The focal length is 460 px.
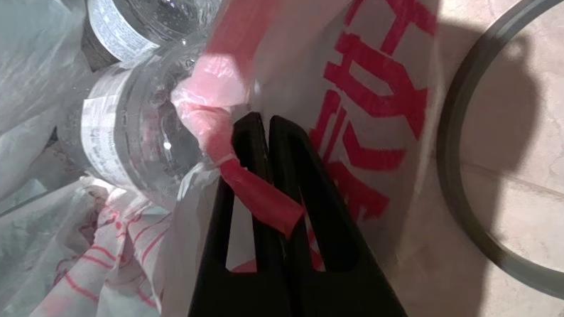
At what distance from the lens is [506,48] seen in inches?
13.74

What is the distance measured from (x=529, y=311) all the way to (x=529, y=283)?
26 mm

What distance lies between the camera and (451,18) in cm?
34.7

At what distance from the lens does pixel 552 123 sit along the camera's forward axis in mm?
361

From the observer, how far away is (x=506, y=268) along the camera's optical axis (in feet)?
1.307

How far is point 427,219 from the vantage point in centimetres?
39.4

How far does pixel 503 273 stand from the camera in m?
0.400

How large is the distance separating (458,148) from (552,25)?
106 mm

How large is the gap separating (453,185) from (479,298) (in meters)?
0.104

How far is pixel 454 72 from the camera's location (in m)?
0.358

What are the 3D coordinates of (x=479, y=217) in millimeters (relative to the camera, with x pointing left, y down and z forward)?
(-156, 47, 389)

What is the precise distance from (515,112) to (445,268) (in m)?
0.139

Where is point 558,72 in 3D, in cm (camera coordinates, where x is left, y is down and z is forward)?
(-19.6, -6.2, 35.0)

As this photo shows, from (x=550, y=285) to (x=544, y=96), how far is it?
0.156 metres

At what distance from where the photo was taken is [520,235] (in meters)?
0.389

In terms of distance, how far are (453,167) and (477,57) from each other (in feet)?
0.282

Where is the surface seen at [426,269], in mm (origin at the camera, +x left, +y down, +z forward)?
(-120, 93, 407)

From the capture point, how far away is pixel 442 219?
39.3cm
